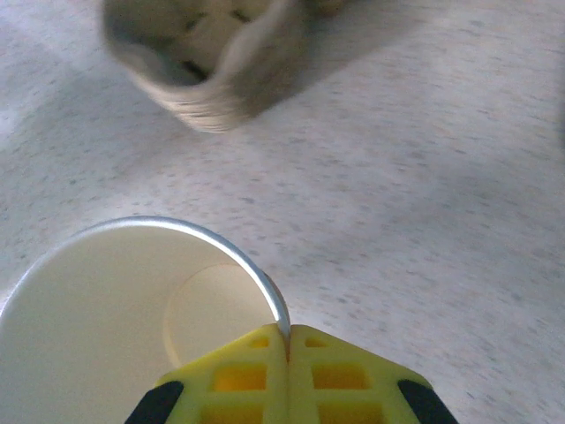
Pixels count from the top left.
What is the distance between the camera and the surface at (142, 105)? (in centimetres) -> 28.5 cm.
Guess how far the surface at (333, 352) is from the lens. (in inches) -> 2.9 in.
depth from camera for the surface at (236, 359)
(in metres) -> 0.072 m.
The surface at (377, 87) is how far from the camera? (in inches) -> 9.9 in.
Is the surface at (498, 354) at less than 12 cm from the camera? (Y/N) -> N.
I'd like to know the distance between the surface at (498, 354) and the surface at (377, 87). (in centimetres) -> 19.7 cm.
